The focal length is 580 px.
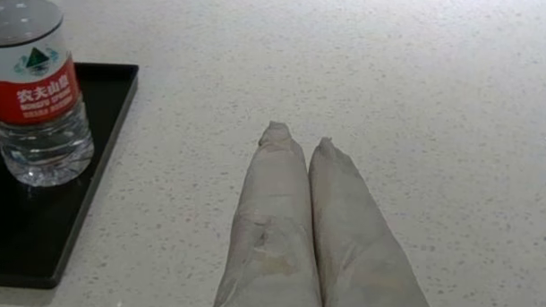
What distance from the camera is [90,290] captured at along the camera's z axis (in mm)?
356

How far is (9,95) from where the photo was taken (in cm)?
36.5

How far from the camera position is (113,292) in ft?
1.17

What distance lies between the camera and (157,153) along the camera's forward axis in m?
0.46

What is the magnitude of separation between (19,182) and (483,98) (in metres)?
0.40

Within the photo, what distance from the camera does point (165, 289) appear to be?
358mm

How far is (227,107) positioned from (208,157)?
6.7 cm

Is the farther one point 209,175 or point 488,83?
point 488,83

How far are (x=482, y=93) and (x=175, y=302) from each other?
34.1 centimetres

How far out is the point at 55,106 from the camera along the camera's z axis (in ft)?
1.26

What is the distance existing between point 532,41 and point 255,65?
0.29 metres

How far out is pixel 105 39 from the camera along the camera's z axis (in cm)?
58.9

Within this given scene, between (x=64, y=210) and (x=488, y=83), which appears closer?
(x=64, y=210)

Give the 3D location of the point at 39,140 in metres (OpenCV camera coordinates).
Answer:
(-0.160, -0.008, 0.392)

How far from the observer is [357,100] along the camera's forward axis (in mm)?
517

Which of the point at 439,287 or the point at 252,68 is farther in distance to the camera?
the point at 252,68

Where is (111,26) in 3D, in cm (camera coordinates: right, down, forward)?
(-16.9, -13.1, 60.8)
